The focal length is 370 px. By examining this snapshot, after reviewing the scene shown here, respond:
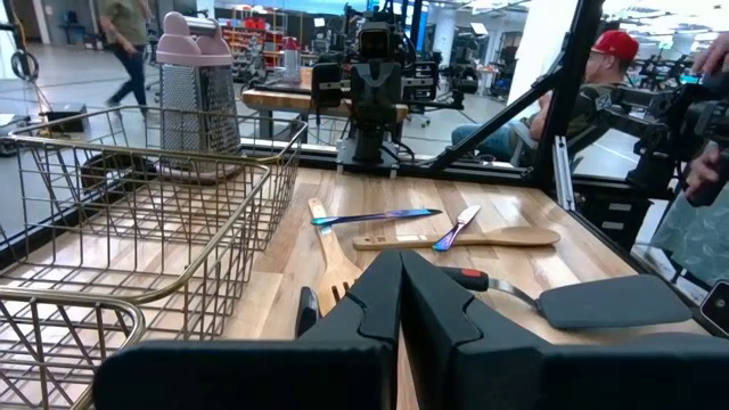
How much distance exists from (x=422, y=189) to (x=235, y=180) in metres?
0.357

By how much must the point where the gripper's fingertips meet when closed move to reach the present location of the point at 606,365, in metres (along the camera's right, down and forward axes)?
(0.012, -0.004, -0.075)

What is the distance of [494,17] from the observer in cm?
388.7

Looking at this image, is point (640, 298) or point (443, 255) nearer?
point (640, 298)

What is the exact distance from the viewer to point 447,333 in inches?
2.44

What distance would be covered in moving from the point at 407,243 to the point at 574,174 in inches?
22.50

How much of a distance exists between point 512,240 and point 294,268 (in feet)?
1.030

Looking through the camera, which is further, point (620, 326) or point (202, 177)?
point (202, 177)

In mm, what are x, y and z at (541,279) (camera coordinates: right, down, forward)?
(218, 89, 460)

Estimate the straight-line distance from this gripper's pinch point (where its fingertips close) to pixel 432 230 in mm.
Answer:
464

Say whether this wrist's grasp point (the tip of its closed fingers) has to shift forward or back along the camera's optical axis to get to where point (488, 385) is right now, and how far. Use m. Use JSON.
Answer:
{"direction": "back", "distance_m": 0.062}

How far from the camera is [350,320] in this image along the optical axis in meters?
0.064

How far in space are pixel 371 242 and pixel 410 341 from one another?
414 millimetres

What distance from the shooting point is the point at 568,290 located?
0.401 meters

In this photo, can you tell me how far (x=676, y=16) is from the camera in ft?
10.681

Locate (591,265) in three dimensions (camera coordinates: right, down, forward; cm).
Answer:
(30.9, 7.9, 50.3)

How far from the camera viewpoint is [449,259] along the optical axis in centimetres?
48.6

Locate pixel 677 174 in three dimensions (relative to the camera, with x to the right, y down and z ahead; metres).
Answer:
(0.722, -0.079, 0.850)

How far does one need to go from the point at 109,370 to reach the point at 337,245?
44.7cm

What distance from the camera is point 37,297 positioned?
17.5 centimetres

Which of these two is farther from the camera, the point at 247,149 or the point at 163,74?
the point at 247,149

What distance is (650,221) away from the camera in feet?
3.019

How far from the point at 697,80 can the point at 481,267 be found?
0.691 metres

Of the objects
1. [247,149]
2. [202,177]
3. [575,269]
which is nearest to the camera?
[575,269]

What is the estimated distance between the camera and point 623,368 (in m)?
0.035

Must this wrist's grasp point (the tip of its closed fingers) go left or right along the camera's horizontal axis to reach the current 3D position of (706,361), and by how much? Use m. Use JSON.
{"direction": "right", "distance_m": 0.022}

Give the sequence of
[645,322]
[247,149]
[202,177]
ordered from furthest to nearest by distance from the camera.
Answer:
1. [247,149]
2. [202,177]
3. [645,322]
